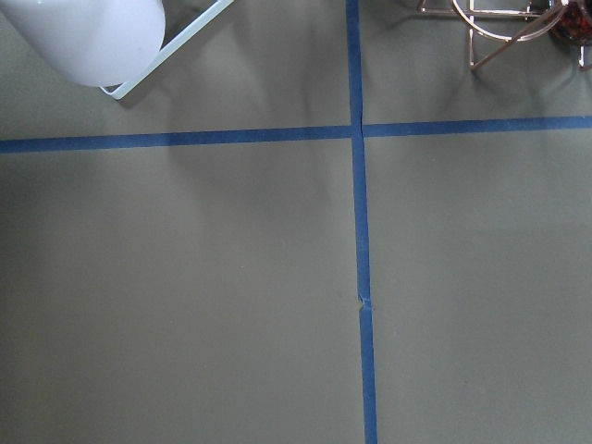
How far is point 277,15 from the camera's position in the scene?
33.1 cm

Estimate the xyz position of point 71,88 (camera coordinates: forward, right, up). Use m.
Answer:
(0.327, -0.171, 0.104)

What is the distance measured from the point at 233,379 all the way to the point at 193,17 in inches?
11.04

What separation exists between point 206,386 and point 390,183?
214mm

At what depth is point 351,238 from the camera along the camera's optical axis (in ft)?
1.106

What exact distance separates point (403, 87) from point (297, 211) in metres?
0.127

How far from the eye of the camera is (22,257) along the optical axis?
0.329 meters

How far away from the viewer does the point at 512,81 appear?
1.109ft

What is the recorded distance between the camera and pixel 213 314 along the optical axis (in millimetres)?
335

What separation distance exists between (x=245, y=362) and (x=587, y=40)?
0.363 metres

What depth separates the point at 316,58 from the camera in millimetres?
333

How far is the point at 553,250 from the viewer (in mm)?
343

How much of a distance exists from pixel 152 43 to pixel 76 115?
12.3 centimetres

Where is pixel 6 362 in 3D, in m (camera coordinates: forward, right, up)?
(0.331, -0.224, -0.107)

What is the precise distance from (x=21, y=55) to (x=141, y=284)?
0.197 meters

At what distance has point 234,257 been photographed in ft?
1.098

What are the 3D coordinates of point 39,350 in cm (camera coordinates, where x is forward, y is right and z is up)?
(33.2, -19.9, -9.7)

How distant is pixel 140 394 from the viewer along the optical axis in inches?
13.19
